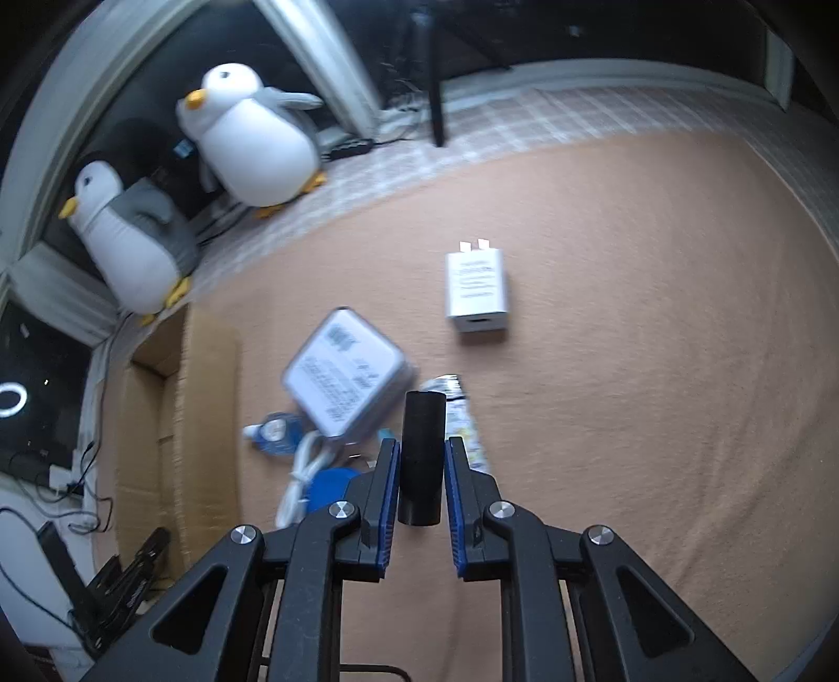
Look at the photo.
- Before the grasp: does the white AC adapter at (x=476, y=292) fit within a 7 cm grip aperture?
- yes
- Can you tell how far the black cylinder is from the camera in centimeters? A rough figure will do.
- 12 cm from the camera.
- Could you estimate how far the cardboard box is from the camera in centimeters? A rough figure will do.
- That's 18 cm.
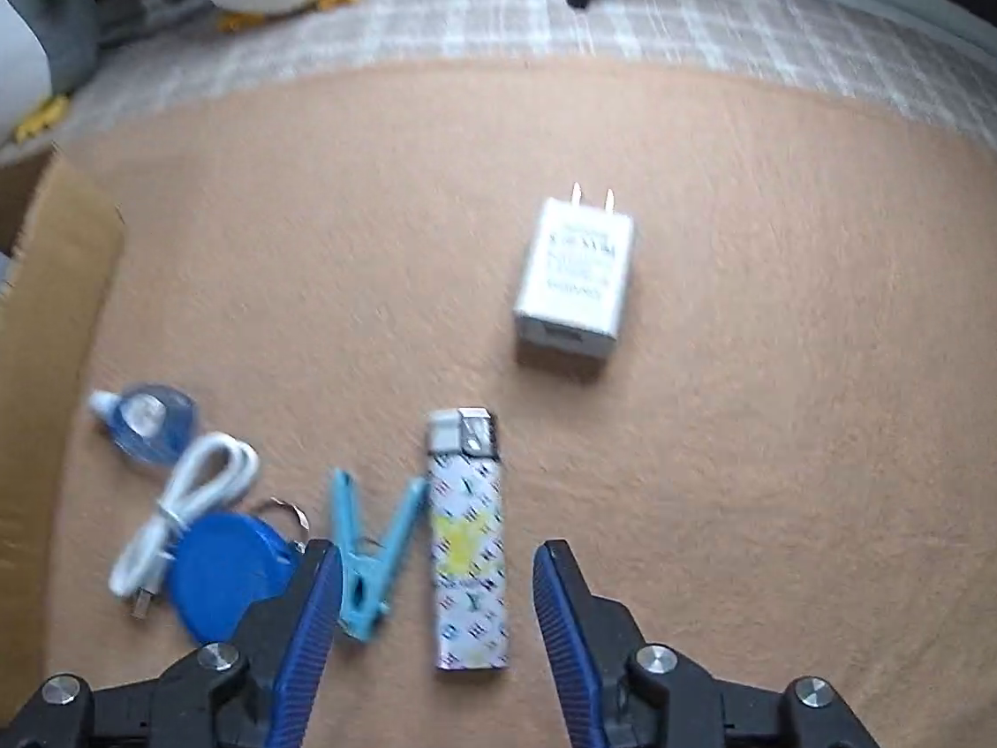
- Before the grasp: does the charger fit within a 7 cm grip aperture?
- yes
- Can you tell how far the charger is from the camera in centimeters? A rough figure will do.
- 17 cm from the camera.
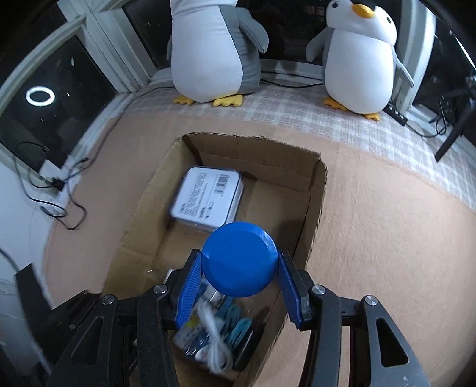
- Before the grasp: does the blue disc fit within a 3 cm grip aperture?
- no
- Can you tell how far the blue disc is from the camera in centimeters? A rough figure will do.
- 11 cm from the camera.
